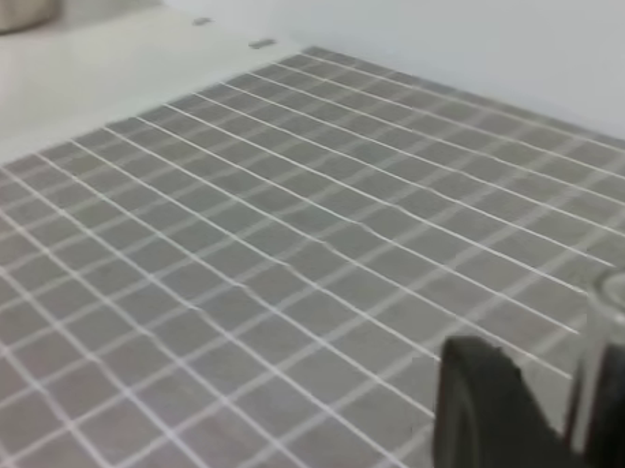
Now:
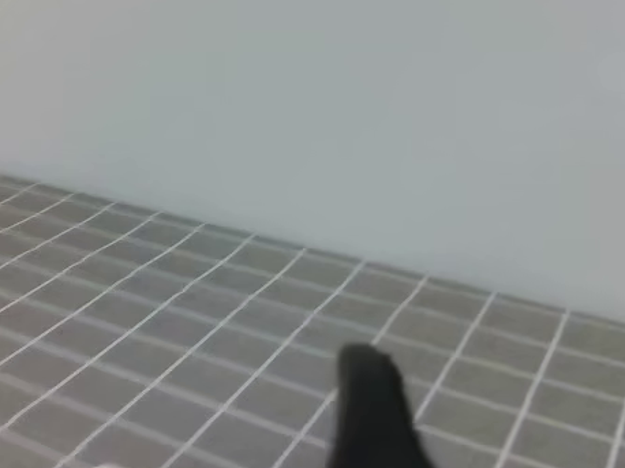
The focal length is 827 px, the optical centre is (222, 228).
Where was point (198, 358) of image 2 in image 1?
out of view
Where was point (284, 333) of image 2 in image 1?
out of view
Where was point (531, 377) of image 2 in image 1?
out of view
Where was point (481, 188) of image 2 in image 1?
out of view
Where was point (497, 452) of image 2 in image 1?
out of view
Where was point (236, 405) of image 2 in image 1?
out of view
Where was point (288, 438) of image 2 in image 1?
out of view
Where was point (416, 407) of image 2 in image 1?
out of view
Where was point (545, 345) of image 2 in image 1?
out of view
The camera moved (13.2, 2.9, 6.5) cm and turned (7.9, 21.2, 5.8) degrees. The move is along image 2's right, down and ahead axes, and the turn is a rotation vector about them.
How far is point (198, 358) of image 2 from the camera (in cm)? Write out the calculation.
Same point in image 1: out of view, so can't triangulate
Estimated depth ≈ 53.3 cm
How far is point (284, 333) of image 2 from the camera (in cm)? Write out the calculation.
Same point in image 1: out of view, so can't triangulate
Estimated depth ≈ 55.9 cm
